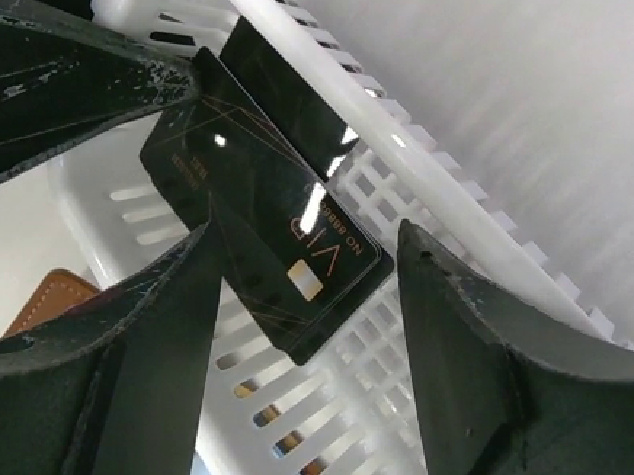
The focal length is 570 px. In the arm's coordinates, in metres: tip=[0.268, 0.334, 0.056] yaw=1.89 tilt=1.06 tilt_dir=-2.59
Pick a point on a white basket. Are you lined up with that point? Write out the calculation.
White basket: at (281, 417)
Going straight down, the gripper lands at: (332, 237)
Gap right in the image ≈ -0.027 m
Gap up in the image ≈ -0.060 m
Image right, in the arm's axes = (cos(yaw), sin(yaw)) = (cos(1.89), sin(1.89)) = (-0.314, 0.949)
Image up, in the arm's axes = (-sin(yaw), cos(yaw)) = (-0.949, -0.314)
Move = gap right × image right + gap up × image up = -0.027 × (-0.314, 0.949) + (-0.060) × (-0.949, -0.314) = (0.065, -0.007) m
New position = tip + move = (0.268, 0.334) + (0.065, -0.007) = (0.333, 0.327) m
Length of the move = √(0.065² + (-0.007)²) = 0.065 m
Lined up (within 0.02 m)? 0.065 ≥ 0.02, so no
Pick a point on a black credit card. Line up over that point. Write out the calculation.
Black credit card: at (306, 265)
Going straight down, the gripper lands at: (332, 237)
Gap right in the image ≈ -0.009 m
Gap up in the image ≈ -0.009 m
Image right, in the arm's axes = (cos(yaw), sin(yaw)) = (cos(1.89), sin(1.89)) = (-0.314, 0.949)
Image up, in the arm's axes = (-sin(yaw), cos(yaw)) = (-0.949, -0.314)
Move = gap right × image right + gap up × image up = -0.009 × (-0.314, 0.949) + (-0.009) × (-0.949, -0.314) = (0.011, -0.006) m
New position = tip + move = (0.268, 0.334) + (0.011, -0.006) = (0.279, 0.328) m
Length of the move = √(0.011² + (-0.006)²) = 0.013 m
Lined up before the move (within 0.02 m)? 0.013 < 0.02, so yes
